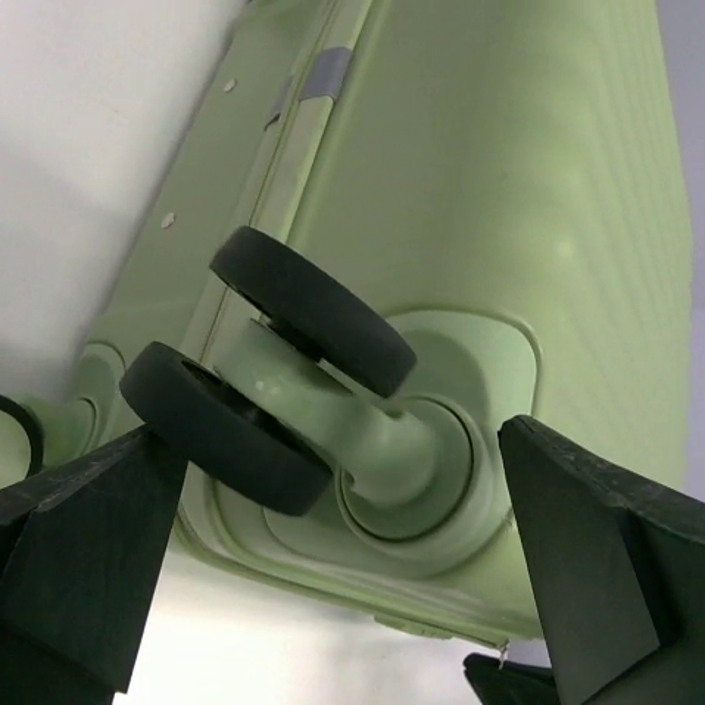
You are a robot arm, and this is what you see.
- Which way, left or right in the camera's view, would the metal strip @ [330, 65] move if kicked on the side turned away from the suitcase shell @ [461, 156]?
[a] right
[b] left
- [a]
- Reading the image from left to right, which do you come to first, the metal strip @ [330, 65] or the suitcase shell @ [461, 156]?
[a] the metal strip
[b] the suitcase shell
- [a]
